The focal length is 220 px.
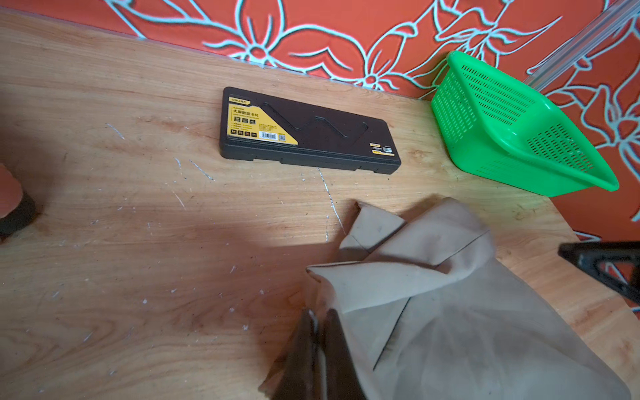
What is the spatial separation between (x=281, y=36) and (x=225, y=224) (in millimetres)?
300

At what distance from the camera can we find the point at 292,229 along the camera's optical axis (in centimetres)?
24.2

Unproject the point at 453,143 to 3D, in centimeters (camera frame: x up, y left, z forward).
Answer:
(8.8, -24.2, 42.0)

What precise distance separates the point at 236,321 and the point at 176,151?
172 mm

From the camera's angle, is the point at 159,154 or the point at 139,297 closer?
the point at 139,297

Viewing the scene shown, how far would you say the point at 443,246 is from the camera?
285 mm

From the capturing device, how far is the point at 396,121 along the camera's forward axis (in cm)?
42.8

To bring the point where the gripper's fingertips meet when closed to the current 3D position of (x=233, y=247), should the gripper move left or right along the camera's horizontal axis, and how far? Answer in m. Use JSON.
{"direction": "left", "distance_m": 0.085}

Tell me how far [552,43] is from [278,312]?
77.3 cm

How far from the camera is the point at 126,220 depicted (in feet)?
0.624

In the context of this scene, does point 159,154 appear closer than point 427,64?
Yes

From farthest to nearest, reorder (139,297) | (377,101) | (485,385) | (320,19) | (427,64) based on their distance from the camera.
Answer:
(427,64) → (377,101) → (320,19) → (485,385) → (139,297)

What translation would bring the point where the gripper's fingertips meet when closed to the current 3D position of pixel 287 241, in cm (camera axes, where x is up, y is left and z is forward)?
(0.4, 3.8, 13.9)

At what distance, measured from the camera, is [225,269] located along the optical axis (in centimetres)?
20.0

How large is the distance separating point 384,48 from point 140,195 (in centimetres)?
43.9

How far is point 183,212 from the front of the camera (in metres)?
0.210

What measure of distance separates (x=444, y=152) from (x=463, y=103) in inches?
3.41

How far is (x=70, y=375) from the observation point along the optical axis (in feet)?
0.458

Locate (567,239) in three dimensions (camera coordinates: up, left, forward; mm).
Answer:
(-87, -490, 450)

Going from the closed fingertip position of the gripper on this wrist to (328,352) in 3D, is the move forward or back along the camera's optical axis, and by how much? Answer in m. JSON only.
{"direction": "back", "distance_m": 0.024}

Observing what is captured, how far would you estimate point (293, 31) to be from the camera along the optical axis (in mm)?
356

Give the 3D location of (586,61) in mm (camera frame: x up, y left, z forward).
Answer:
(287, -609, 518)

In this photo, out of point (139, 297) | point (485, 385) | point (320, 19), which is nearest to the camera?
point (139, 297)

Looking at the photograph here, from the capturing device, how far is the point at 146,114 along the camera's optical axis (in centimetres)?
24.4

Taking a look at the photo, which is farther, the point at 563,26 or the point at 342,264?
the point at 563,26

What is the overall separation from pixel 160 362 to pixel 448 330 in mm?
260

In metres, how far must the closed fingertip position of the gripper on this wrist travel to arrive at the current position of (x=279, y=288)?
0.125
